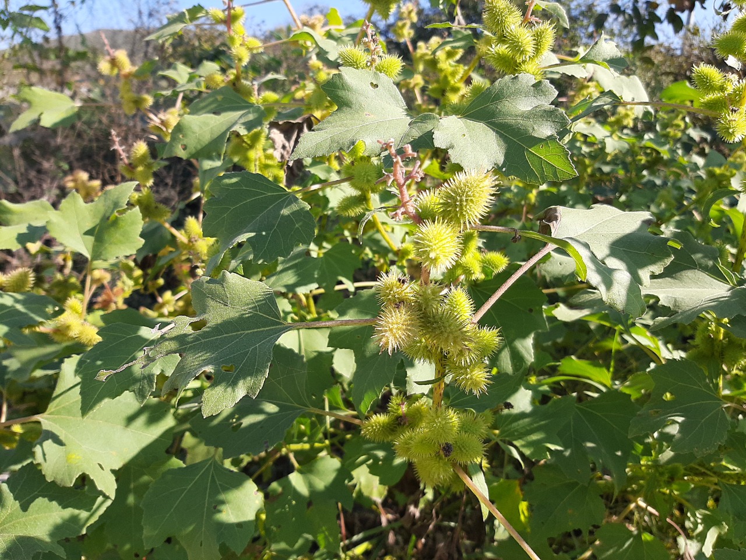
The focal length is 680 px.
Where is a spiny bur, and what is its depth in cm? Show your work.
Position in the image: (466, 197)
Opposite edges: (441, 214), (494, 179)
Span in the image = sqrt((494 - 441)^2 + (214 - 179)^2) = 64 px
Physical span: about 2.4 cm
Depth = focal length * physical span / span in the image = 680 * 2.4 / 64 = 25.5 cm
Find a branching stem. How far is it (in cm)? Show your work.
Position in the image: (511, 282)
Opposite edges: (471, 320), (551, 243)
Span in the image = sqrt((551 - 471)^2 + (320 - 243)^2) = 111 px
Physical span: about 4.4 cm
Depth = focal length * physical span / span in the image = 680 * 4.4 / 111 = 27.0 cm
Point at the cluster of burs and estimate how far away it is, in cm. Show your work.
Position in the image: (441, 328)
Opposite edges: (428, 483), (457, 174)
Span in the image = sqrt((457 - 428)^2 + (483 - 174)^2) = 310 px
Physical span: about 12.0 cm
Depth = focal length * physical span / span in the image = 680 * 12.0 / 310 = 26.3 cm
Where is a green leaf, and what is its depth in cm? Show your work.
Position in the image: (224, 340)
Opposite edges: (203, 415), (255, 282)
Span in the image = sqrt((255 - 203)^2 + (415 - 282)^2) = 143 px
Physical span: about 5.7 cm
Depth = focal length * physical span / span in the image = 680 * 5.7 / 143 = 27.1 cm
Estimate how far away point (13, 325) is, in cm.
35.7
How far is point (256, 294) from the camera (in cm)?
28.2
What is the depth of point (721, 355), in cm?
33.3
